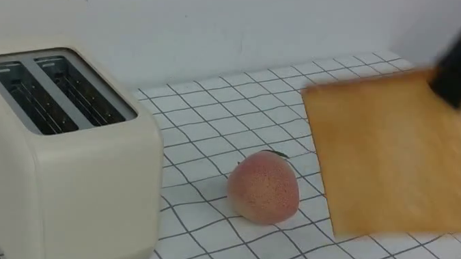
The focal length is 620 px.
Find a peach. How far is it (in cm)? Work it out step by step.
Position in the image: (263, 186)
Endpoints: (252, 154), (273, 224)
Apparent size = sqrt((273 - 252)^2 + (224 - 154)^2) = 73 px
Physical size: about 7.9 cm
Distance from the camera = focal length * physical size / apparent size = 620 * 7.9 / 73 = 67.1 cm
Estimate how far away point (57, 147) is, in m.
0.47
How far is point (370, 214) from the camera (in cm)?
44.5
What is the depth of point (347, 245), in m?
0.69
